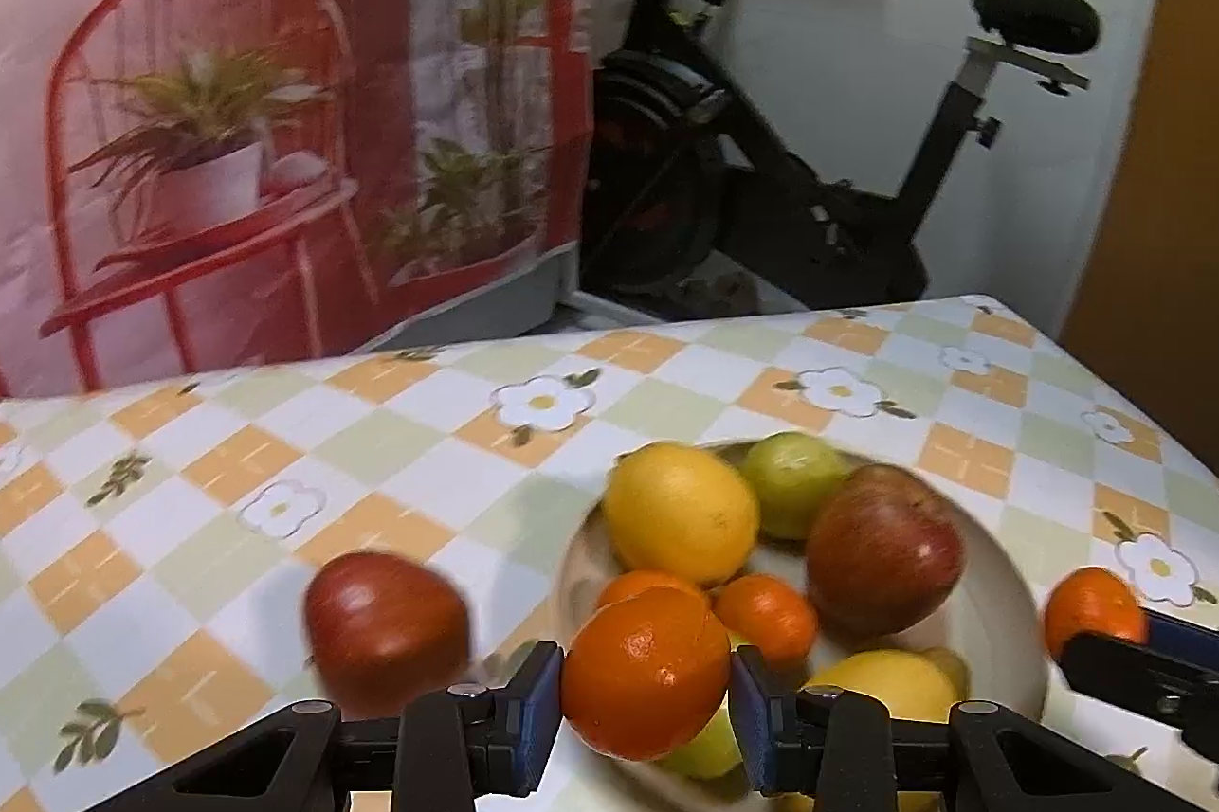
teleop here, will the orange at (648, 666) fit between the pads at 3.4 in open? Yes
Can you measure the exercise bike at (664, 200) to the orange at (648, 666) in inches? 50.3 in
Which object, the bowl at (991, 623) or the exercise bike at (664, 200), has more distance to the camera? The exercise bike
What's the depth of the orange at (648, 666) in this frame in inches? 5.4 in
